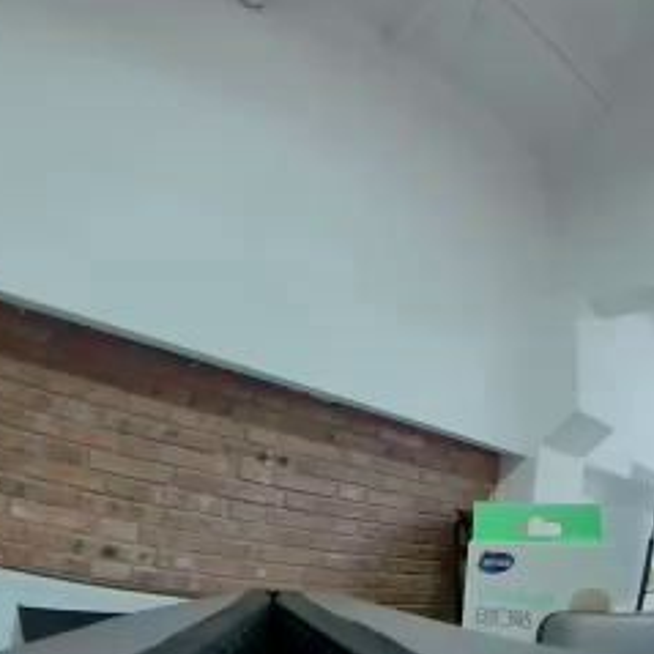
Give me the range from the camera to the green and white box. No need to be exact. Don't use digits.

One hundred seventy-nine millimetres

